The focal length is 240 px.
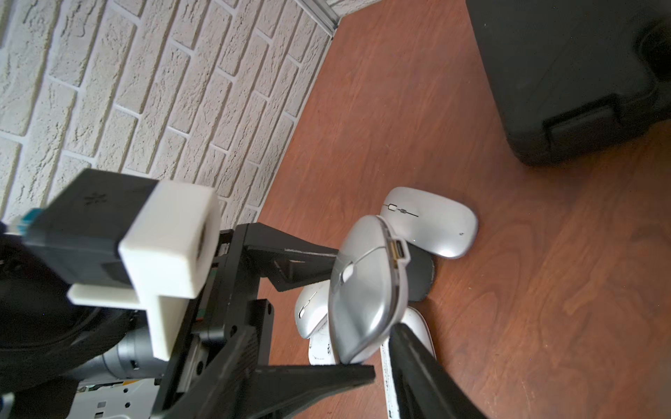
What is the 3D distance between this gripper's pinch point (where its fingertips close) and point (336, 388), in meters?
0.03

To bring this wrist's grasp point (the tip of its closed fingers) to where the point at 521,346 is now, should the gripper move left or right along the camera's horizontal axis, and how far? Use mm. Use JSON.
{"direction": "right", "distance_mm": 158}

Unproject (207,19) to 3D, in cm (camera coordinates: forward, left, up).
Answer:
(50.0, 24.7, 37.0)

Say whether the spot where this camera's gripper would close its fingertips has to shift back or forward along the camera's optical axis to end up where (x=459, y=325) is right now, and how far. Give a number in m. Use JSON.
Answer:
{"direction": "forward", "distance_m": 0.127}

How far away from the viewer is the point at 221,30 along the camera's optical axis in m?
0.52

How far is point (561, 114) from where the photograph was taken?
16.2 cm

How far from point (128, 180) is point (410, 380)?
0.12m

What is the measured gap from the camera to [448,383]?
0.225 ft

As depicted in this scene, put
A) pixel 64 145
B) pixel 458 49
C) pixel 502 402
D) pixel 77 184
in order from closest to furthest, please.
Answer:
pixel 77 184, pixel 502 402, pixel 458 49, pixel 64 145

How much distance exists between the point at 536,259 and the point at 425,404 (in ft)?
0.64

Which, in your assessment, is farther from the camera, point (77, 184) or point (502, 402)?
point (502, 402)

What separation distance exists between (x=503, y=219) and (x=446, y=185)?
65 millimetres

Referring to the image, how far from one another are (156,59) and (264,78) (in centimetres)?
22.7

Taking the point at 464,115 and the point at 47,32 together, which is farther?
the point at 47,32

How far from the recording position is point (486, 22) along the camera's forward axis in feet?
0.68

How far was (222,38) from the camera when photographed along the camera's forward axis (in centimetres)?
52.6

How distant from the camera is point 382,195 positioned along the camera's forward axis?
0.33m

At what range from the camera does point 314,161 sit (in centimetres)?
48.3

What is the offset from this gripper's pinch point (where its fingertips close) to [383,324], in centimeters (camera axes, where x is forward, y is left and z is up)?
(0.1, -2.4, 0.5)

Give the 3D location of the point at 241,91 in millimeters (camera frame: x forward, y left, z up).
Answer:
(581, 202, 263)

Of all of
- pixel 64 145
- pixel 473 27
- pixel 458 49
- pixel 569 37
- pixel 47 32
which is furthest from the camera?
pixel 64 145

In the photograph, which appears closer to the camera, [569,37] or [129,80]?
[569,37]

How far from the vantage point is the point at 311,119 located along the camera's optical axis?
534 mm

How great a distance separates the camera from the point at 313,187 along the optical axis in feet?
1.52

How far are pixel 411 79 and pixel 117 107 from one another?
1.794ft

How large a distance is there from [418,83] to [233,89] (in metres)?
0.43

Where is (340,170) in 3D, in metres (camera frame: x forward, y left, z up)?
(0.413, -0.029, 0.057)
